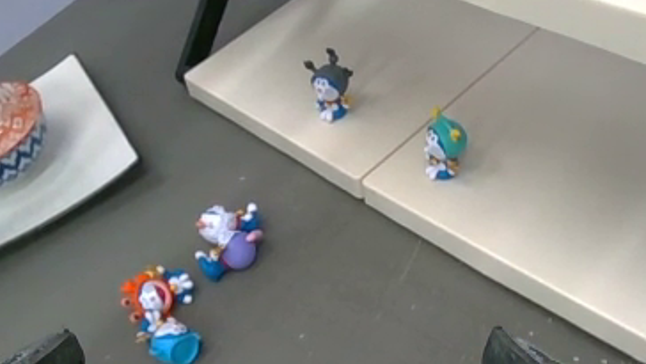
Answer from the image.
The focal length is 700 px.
If the image is revealed gradually from the bottom up, which of the purple toy near (231, 237) or the dark toy near (330, 84) appears last? Answer: the dark toy
If the wrist camera were remounted upside down, on which side of the green toy near (444, 144) would the gripper show up in its photos, right or left? Answer: right
From the camera's view, does the orange toy near (158, 302) add to the count of things on the gripper's right side? Answer: no
If the green toy near (444, 144) slid steadily rightward across the picture while the orange toy near (158, 302) stayed put, would their side-to-side gap shrink at first? Answer: no
If a cloth is pulled across the picture starting from the left edge, which gets covered first: the dark toy near (330, 84) or the purple toy near (231, 237)? Answer: the purple toy
